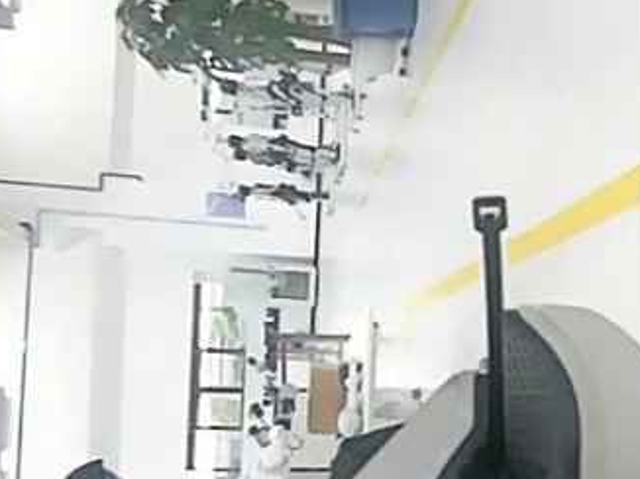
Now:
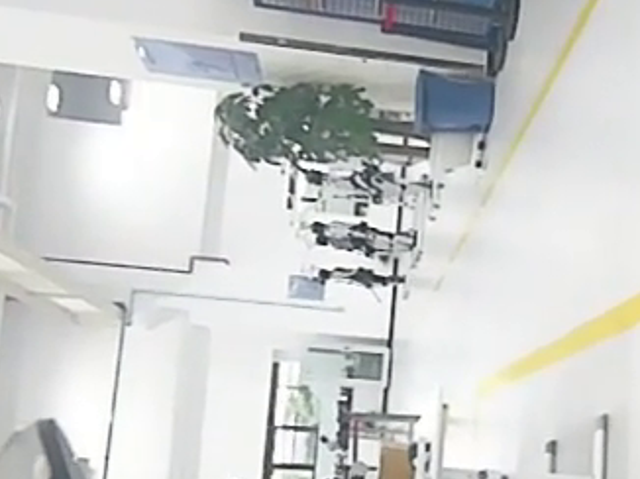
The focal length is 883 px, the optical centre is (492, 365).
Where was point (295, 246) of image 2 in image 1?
[211, 161]
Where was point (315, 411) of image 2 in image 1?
[240, 333]
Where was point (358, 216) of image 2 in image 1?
[277, 129]
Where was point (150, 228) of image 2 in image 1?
[53, 143]
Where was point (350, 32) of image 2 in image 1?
out of view
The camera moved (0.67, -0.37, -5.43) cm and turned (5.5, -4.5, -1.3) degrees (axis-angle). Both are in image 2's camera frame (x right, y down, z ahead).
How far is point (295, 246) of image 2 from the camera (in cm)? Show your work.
In image 1: (211, 161)
Lens distortion: small
Without the rotation = (211, 161) rotated by (-5.5, 4.5, 1.3) degrees = (293, 247)
Shift in x = 293 - 295 = -2 px, too small to triangulate
Estimated depth ≈ 713.3 cm
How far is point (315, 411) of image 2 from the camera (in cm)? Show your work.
In image 1: (240, 333)
Lens distortion: small
Without the rotation = (240, 333) rotated by (-5.5, 4.5, 1.3) degrees = (313, 413)
Shift in x = 313 - 315 = -2 px, too small to triangulate
Estimated depth ≈ 680.5 cm
